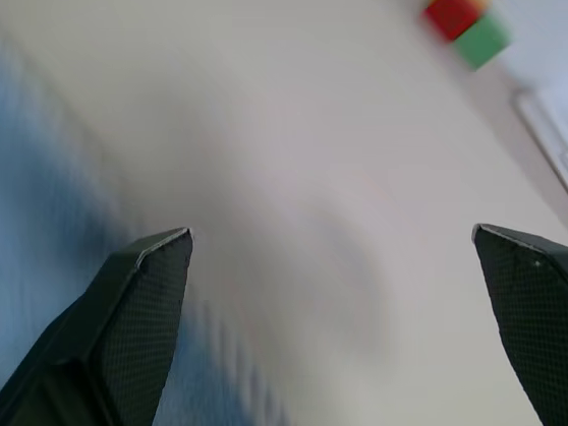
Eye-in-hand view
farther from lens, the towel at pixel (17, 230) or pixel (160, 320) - the towel at pixel (17, 230)
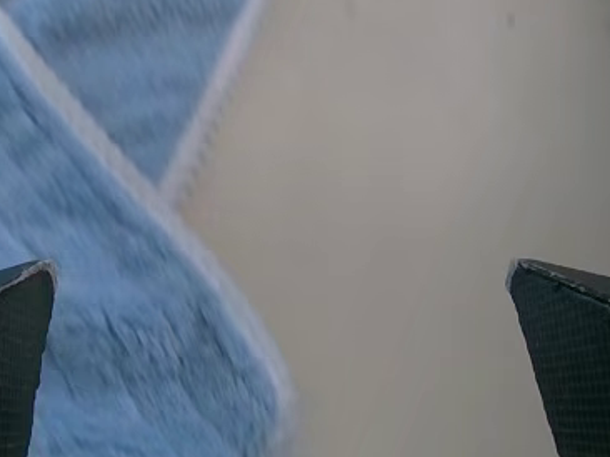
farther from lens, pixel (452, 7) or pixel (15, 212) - pixel (452, 7)
